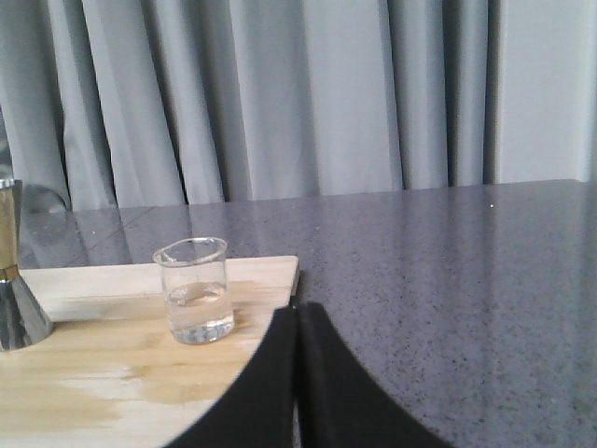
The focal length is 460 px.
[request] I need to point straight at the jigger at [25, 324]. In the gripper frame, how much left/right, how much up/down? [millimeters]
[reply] 191 millimeters left / 114 millimeters down
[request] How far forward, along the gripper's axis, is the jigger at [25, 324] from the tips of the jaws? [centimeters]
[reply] approximately 17.8 centimeters
